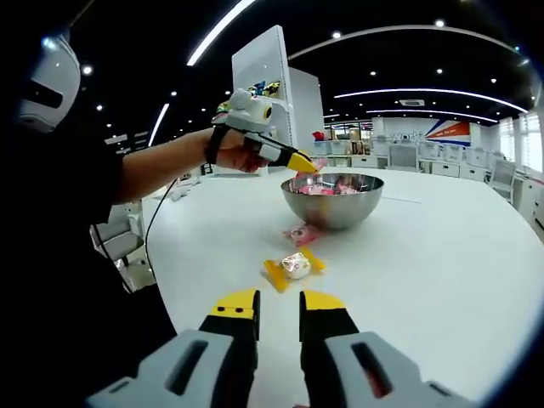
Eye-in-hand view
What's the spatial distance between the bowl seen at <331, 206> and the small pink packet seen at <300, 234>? 7.7 cm
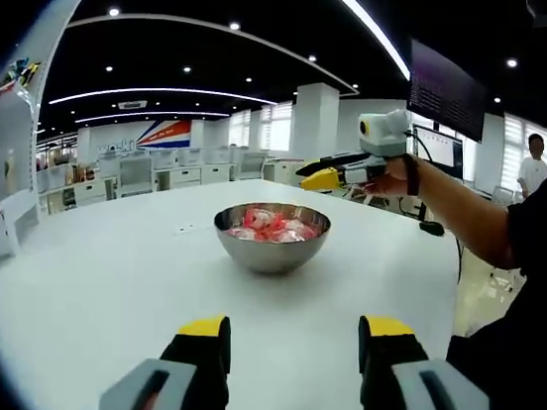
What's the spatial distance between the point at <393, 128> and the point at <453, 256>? 40.3 cm
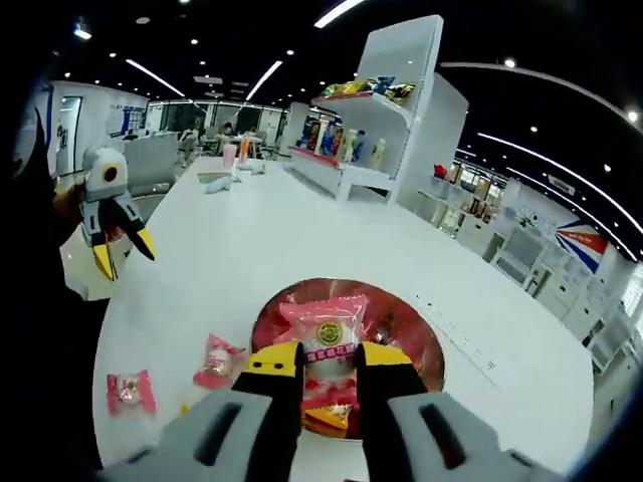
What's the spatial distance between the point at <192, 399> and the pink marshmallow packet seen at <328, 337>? 19.7 cm
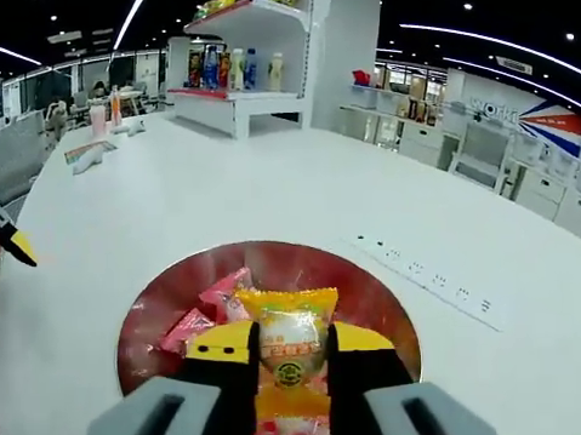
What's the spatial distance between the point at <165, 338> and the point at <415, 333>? 18.2 cm
